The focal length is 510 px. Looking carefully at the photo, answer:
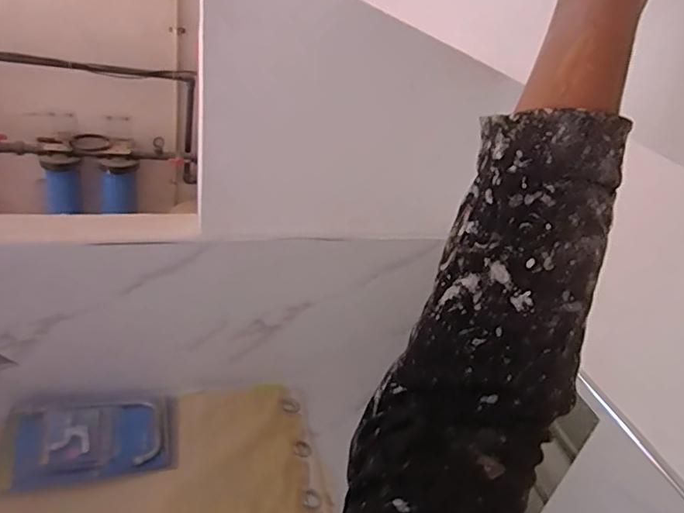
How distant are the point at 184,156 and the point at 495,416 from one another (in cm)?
248.7

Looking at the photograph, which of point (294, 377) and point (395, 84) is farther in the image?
point (294, 377)

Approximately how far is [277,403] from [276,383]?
6.2cm

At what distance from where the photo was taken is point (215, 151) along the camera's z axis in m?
1.20

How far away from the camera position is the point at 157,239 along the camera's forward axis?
1.19 m

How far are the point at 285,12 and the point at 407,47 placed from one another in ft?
0.88

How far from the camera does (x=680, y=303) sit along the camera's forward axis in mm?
800

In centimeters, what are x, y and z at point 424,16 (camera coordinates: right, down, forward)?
(16.4, -47.9, 102.9)

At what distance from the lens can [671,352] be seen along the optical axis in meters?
0.81

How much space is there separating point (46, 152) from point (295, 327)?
5.535 ft

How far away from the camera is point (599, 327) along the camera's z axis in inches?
36.01

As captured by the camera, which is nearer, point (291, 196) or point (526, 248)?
point (526, 248)

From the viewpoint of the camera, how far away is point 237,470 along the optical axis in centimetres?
126.8

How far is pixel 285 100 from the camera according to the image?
116.9 centimetres

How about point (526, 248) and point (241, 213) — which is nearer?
point (526, 248)

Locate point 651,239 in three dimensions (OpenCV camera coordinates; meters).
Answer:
(0.488, -0.026, 0.834)

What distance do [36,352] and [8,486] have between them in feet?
1.04

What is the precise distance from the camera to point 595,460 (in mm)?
1069

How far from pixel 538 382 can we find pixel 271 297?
1.18 meters

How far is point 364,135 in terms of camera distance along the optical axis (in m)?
1.22

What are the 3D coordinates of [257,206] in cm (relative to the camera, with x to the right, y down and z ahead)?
(-21.6, -12.8, 129.4)

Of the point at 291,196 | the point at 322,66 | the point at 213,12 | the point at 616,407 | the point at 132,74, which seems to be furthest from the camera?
the point at 132,74

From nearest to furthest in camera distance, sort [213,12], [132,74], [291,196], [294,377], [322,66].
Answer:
1. [213,12]
2. [322,66]
3. [291,196]
4. [294,377]
5. [132,74]
